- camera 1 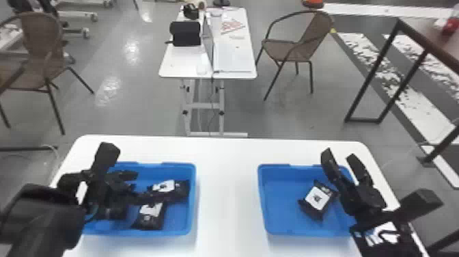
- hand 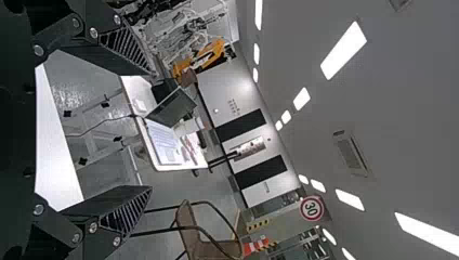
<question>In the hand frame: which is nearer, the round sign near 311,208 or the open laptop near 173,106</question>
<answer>open laptop</answer>
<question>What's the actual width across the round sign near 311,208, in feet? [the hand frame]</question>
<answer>1.6</answer>
